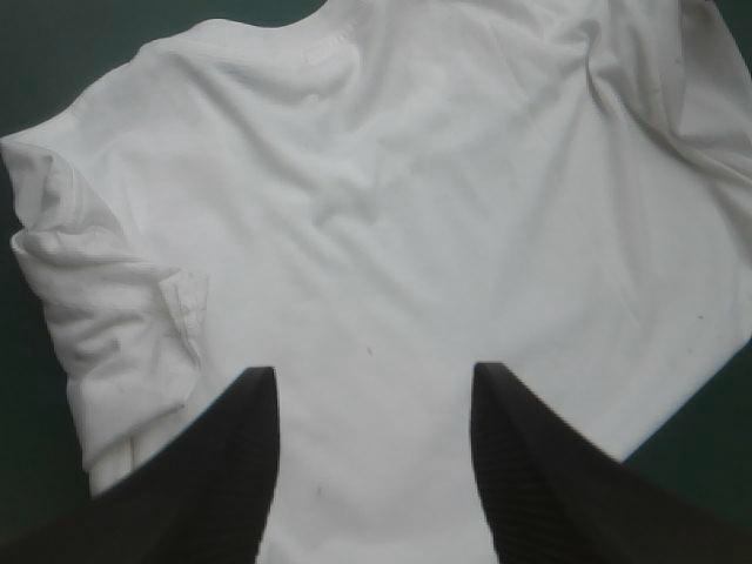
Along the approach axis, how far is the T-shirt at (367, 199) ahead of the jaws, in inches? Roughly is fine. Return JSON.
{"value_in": 9}
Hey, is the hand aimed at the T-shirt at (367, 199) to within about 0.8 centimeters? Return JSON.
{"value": false}
